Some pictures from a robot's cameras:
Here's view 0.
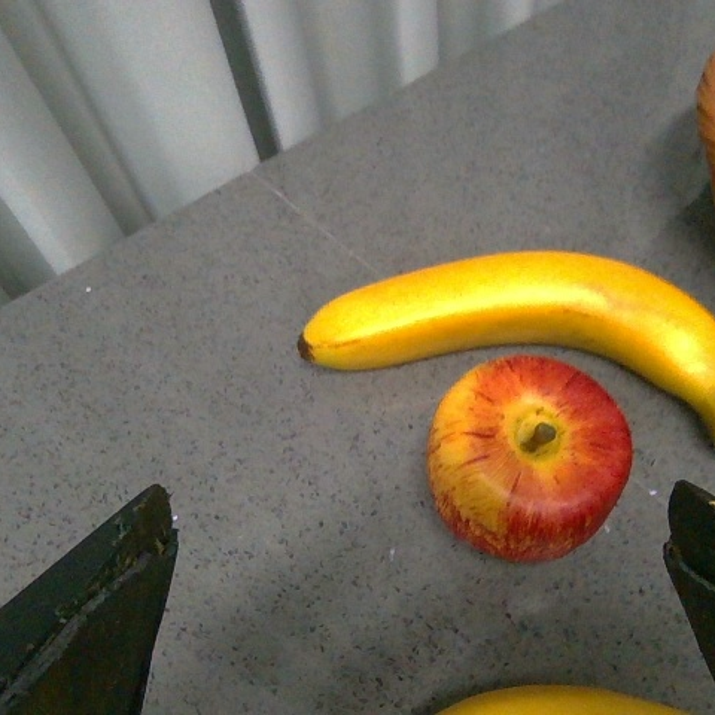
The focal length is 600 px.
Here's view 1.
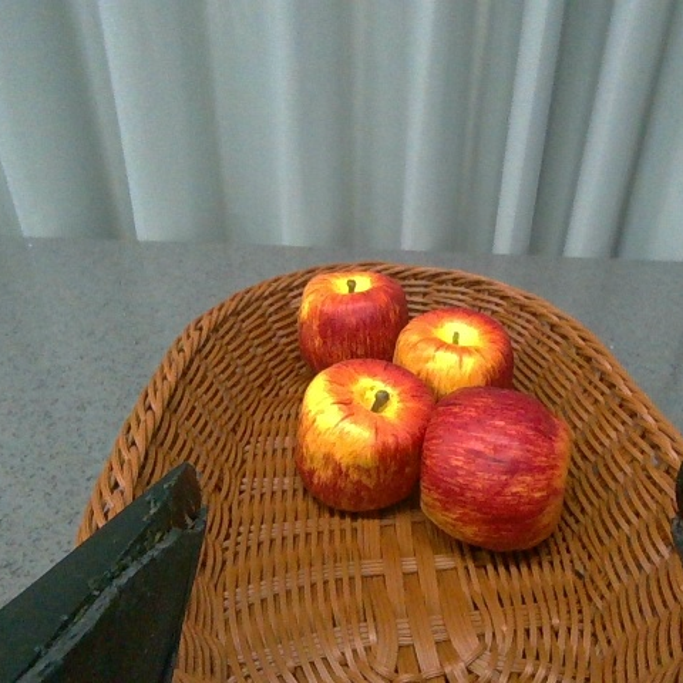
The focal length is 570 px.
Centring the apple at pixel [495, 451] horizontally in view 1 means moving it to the left.
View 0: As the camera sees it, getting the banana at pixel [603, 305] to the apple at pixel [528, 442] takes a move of 4.9 centimetres left, 5.1 centimetres down and 5.7 centimetres back.
